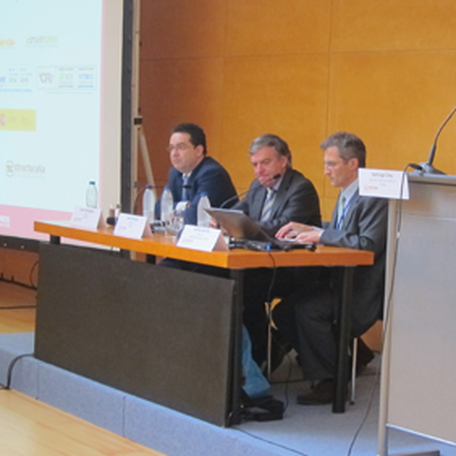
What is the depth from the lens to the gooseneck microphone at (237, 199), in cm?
455.7
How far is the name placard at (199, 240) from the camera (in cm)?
347.9
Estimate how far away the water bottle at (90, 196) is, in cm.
454.7
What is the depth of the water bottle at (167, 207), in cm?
430.1
